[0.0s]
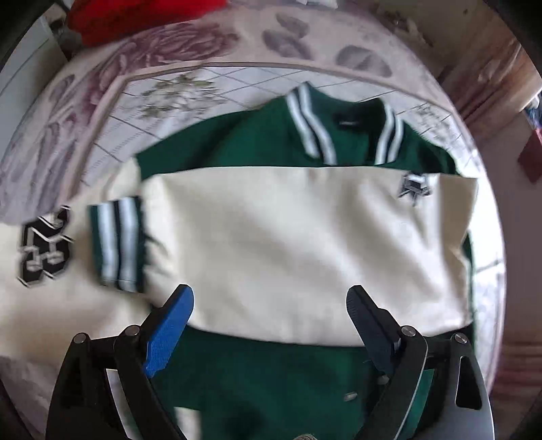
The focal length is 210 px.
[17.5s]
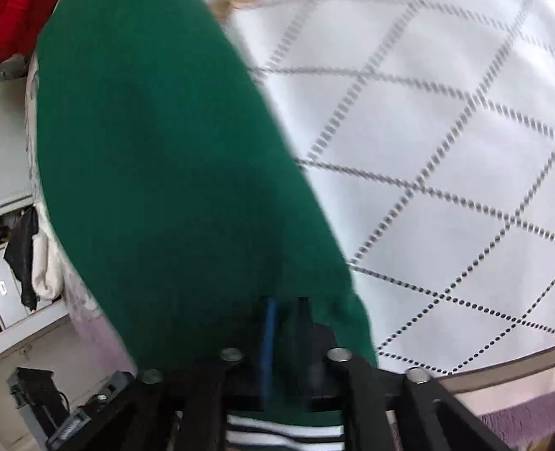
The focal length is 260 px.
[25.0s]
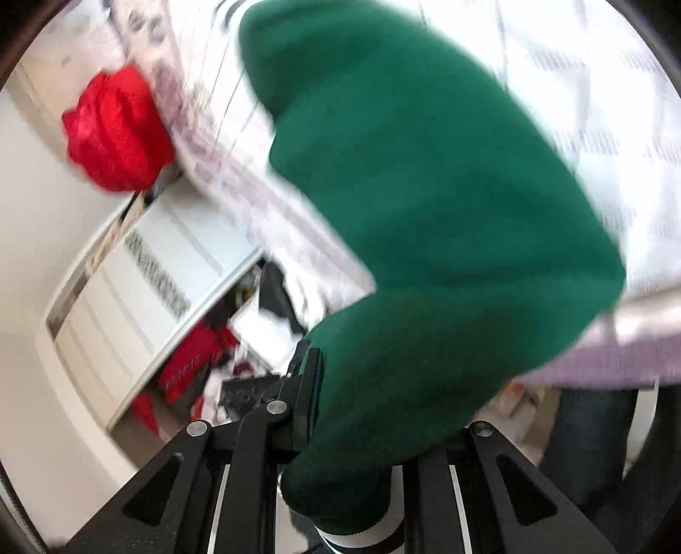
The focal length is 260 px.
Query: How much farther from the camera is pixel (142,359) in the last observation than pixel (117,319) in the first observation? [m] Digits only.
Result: 1.224
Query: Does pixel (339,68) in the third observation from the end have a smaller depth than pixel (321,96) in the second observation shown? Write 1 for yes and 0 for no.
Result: 0
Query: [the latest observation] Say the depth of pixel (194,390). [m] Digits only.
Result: 1.603
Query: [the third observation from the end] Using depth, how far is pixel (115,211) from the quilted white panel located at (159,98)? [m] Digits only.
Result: 0.142
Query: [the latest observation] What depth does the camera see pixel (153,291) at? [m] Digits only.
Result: 1.413
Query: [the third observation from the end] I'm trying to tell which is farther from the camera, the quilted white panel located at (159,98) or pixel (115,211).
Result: quilted white panel located at (159,98)
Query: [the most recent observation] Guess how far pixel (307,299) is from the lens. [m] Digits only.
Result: 0.853
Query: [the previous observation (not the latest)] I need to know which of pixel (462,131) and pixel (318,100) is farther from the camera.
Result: pixel (318,100)
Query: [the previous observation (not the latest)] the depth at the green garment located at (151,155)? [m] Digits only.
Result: 0.107
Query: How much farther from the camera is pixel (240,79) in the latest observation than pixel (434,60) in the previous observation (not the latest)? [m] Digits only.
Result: 0.214
